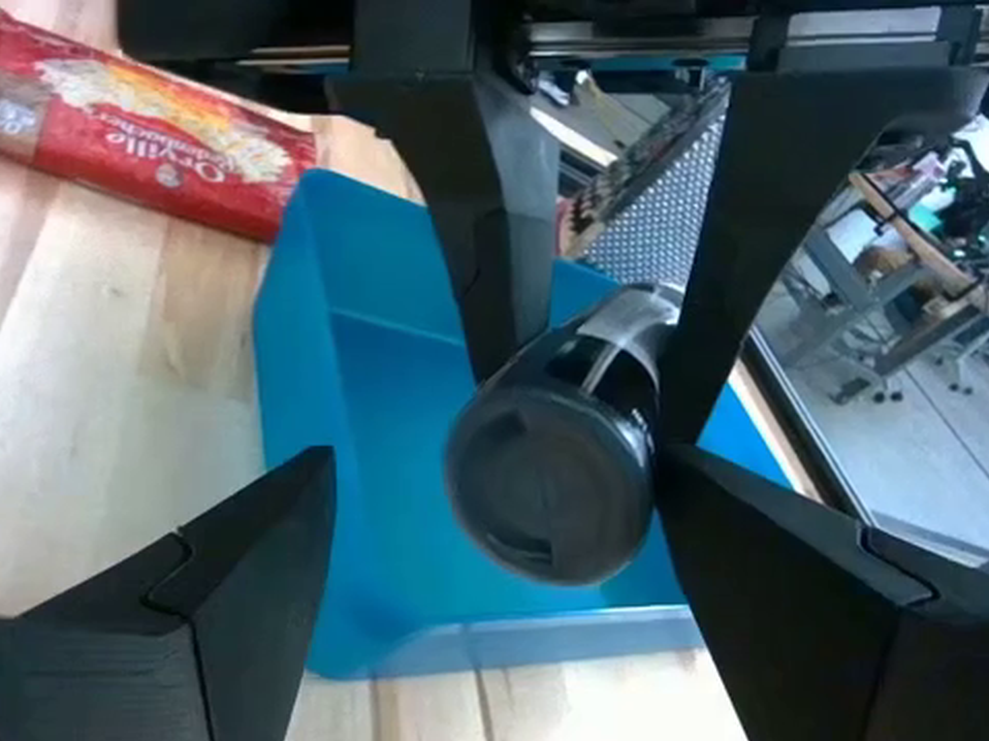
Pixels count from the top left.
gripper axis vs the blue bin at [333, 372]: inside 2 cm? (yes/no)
No.

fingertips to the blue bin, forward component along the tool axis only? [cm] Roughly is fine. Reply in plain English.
Approx. 9 cm.

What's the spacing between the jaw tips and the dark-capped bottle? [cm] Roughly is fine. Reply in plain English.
Something like 1 cm.

